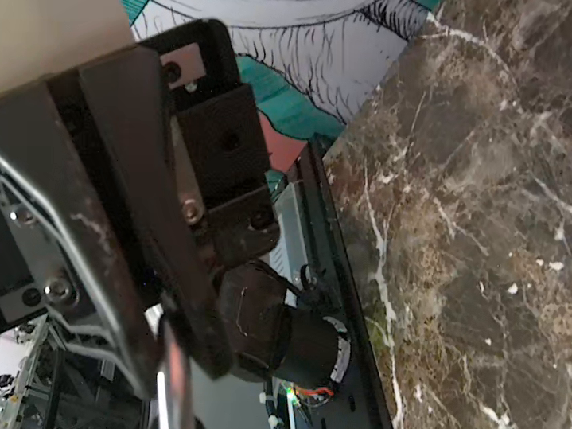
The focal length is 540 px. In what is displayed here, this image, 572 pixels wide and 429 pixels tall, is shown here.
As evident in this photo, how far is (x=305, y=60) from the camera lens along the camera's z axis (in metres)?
0.684

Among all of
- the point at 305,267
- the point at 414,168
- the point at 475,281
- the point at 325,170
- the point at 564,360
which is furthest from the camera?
the point at 325,170

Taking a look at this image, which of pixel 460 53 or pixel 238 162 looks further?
pixel 460 53

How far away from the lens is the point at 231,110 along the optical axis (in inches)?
6.14

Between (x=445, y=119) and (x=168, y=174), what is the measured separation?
0.460m

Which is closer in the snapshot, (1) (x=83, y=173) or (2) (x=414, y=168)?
(1) (x=83, y=173)

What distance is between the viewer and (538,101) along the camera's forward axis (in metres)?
0.438

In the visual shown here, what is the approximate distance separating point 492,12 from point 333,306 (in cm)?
28.6

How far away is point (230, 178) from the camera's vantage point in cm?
16.2

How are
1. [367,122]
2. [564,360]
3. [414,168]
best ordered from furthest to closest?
[367,122], [414,168], [564,360]

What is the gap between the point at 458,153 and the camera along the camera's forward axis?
0.490 m

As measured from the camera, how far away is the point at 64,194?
0.093 meters

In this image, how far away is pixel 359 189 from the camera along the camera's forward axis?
1.979 feet

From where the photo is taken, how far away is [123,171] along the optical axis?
0.097m

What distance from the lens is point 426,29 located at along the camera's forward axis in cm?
60.1

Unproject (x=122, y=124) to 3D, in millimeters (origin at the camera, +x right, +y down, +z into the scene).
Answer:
(-34, -17, 107)

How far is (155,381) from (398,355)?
0.410 m

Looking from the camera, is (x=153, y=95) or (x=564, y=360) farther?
(x=564, y=360)

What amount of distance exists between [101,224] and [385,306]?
17.08 inches

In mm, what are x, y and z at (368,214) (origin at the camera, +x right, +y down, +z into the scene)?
(77, 0, 572)

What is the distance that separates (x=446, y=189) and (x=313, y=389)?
19.9 cm

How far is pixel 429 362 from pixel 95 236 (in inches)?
15.16

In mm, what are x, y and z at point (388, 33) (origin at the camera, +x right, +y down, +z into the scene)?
(115, -202, 678)
